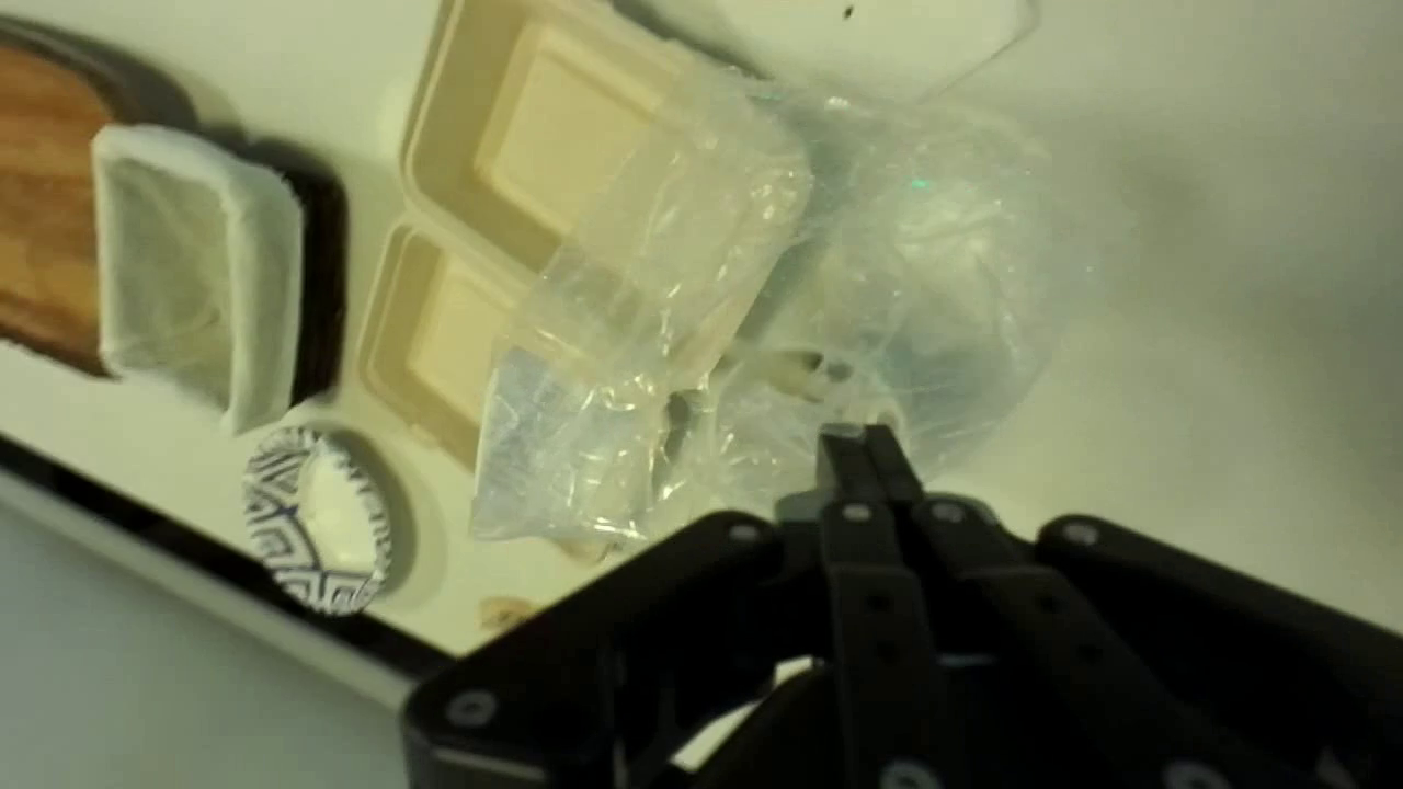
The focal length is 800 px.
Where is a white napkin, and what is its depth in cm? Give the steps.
Location: (197, 209)
Endpoints: (197, 138), (197, 400)
Span in pixels = 400 - 138 = 262 px
Actual span ~ 18.7 cm
Depth = focal length * actual span / span in pixels = 800 * 18.7 / 262 = 57.1 cm
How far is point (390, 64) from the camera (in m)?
0.528
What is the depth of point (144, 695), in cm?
70.5
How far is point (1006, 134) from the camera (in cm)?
38.6
